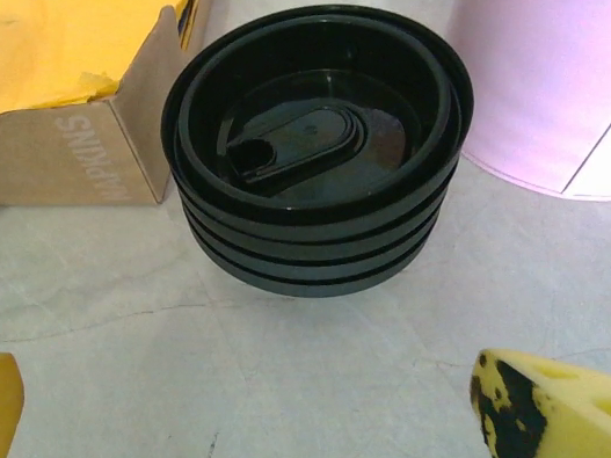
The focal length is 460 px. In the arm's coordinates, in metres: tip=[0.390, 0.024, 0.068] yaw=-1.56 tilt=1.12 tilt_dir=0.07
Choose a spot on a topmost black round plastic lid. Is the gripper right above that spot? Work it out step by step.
Topmost black round plastic lid: pixel (319, 139)
Spot straight below the gripper: (269, 435)
Error right in the image: about 0.024 m
Error up in the image: about 0.078 m
Image right, in the arm's axes = (cos(yaw), sin(yaw)) = (cos(-1.56), sin(-1.56)) = (0.011, -1.000)
Image up, in the arm's axes = (-sin(yaw), cos(yaw)) = (1.000, 0.011)
Move = error right * image right + error up * image up = 0.024 * (0.011, -1.000) + 0.078 * (1.000, 0.011) = (0.078, -0.023) m
New position = tip + move = (0.390, 0.024) + (0.078, -0.023) = (0.468, 0.001) m
Distance to move = sqrt(0.078^2 + (-0.023)^2) = 0.081 m
Lined up (within 0.02 m)? 0.081 >= 0.02, so no
